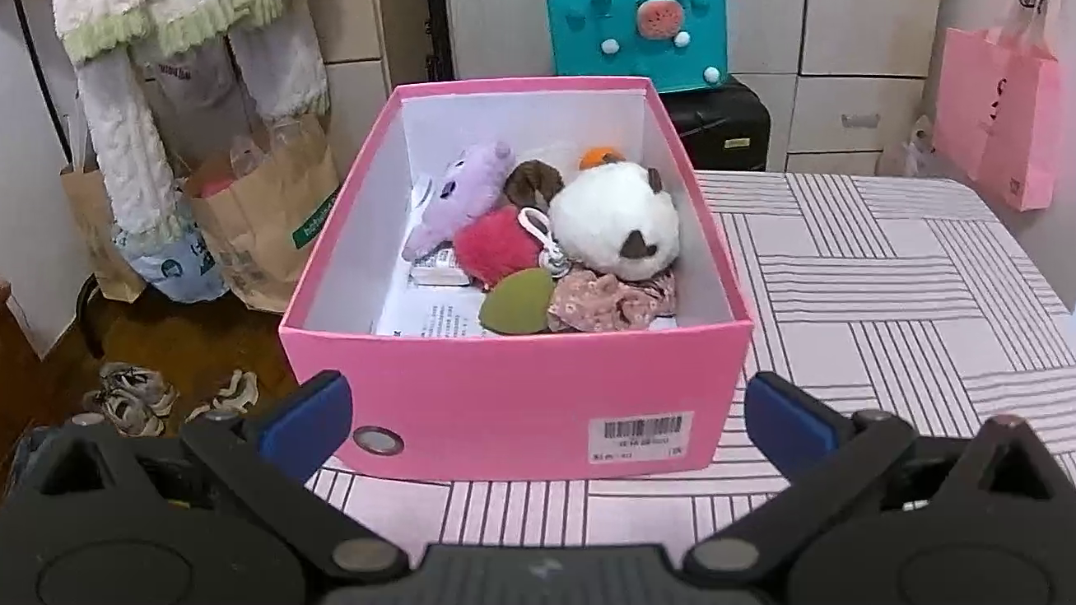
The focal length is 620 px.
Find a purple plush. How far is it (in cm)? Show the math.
Location: (459, 204)
Edges: (401, 255), (509, 147)
Size in the image = sqrt((509 - 401)^2 + (255 - 147)^2) = 153 px
True size ≈ 10.6 cm
Distance from the camera = focal length * true size / size in the image = 620 * 10.6 / 153 = 43.0 cm
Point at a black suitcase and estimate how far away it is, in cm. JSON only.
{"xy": [723, 126], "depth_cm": 100.5}
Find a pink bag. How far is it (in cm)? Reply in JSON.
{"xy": [1003, 114], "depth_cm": 83.1}
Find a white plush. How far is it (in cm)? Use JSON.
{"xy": [616, 221], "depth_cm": 36.4}
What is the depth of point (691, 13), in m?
0.942
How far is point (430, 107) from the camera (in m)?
0.485
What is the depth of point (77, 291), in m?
1.225
